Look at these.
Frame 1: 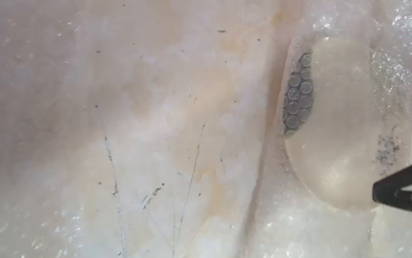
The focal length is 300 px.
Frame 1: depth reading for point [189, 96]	23.2 centimetres
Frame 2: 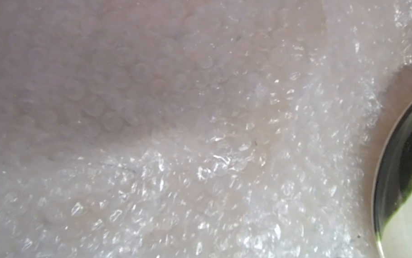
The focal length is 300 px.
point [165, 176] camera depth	17.3 centimetres
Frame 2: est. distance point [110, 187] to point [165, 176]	2.8 centimetres
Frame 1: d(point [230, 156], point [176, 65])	7.6 centimetres
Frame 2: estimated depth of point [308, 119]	17.2 centimetres
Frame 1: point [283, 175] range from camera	25.1 centimetres
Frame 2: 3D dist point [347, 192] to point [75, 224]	15.2 centimetres
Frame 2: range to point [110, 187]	17.3 centimetres
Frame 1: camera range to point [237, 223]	23.5 centimetres
